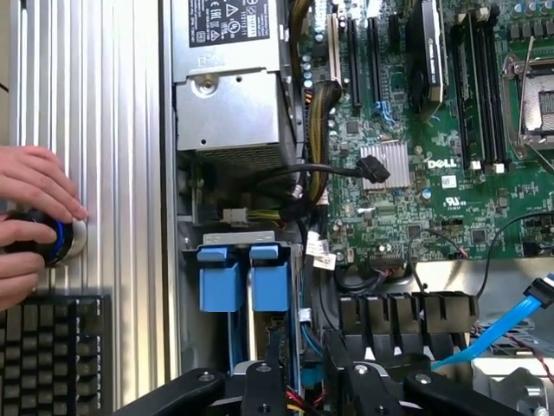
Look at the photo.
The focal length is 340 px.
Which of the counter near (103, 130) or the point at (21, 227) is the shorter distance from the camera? The point at (21, 227).
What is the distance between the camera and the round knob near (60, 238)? 14.4 in.
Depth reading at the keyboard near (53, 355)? 13.7 in.
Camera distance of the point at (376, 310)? 10.0 in.
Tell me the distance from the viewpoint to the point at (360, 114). 13.5 in.
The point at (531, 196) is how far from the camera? 12.5 in.
